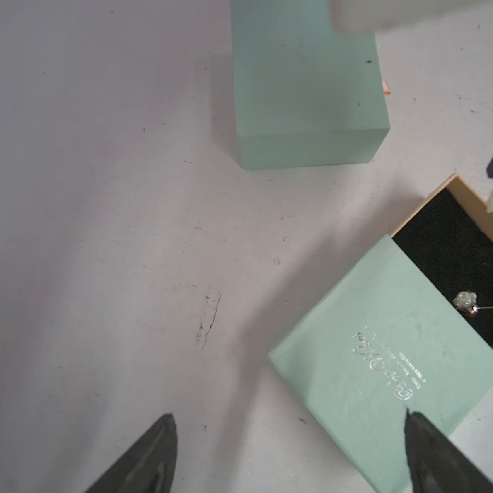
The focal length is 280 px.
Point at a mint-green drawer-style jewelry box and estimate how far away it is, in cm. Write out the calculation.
Pixel: (311, 108)
Edges: (234, 84), (380, 75)
Apparent span = √((380 - 234)² + (84 - 75)²) = 146 px
Actual span ≈ 8.9 cm
Distance from the camera = focal length × actual span / apparent span = 280 × 8.9 / 146 = 17.1 cm
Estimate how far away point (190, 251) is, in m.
0.186
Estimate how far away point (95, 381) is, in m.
0.169
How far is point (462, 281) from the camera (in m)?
0.179
